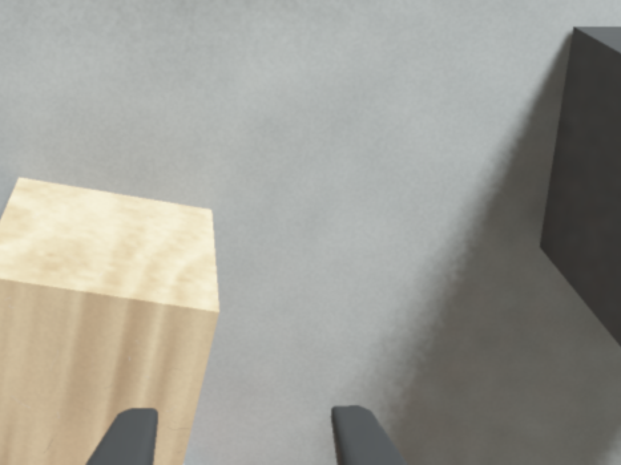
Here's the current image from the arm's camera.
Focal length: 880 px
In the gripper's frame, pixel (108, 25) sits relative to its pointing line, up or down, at 5 cm up.
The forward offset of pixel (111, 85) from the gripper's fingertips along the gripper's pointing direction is 6 cm.
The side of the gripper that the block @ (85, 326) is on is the left.
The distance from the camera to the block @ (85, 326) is 16 cm.
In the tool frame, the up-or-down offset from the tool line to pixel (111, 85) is 4 cm up.
